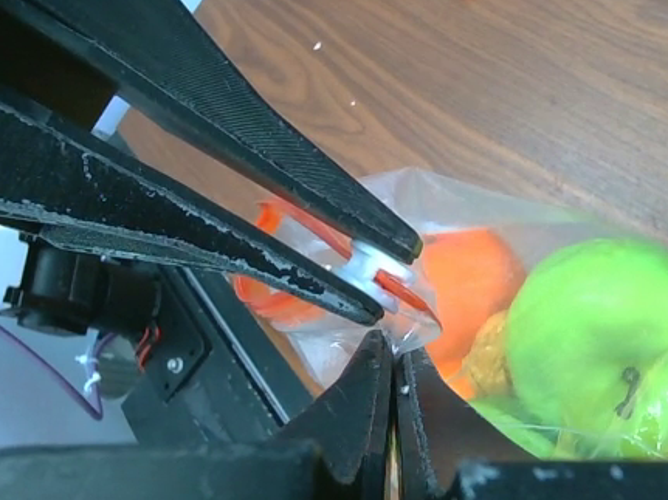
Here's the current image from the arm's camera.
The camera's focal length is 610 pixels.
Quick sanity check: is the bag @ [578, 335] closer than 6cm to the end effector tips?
No

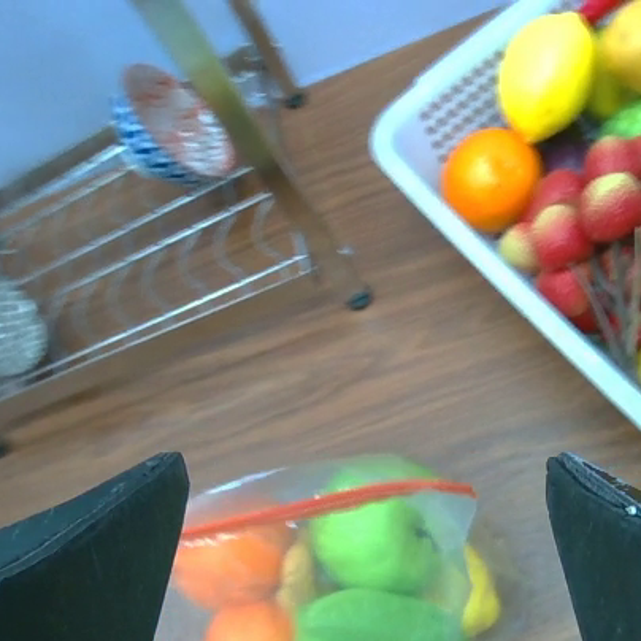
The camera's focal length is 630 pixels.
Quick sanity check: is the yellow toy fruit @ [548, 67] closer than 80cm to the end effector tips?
Yes

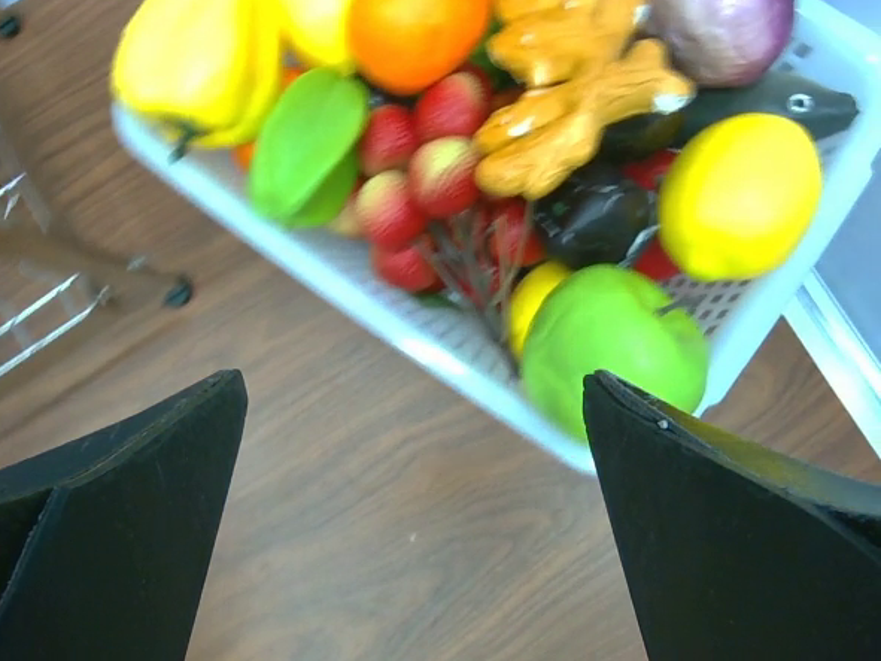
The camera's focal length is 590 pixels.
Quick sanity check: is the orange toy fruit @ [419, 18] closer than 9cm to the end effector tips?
No

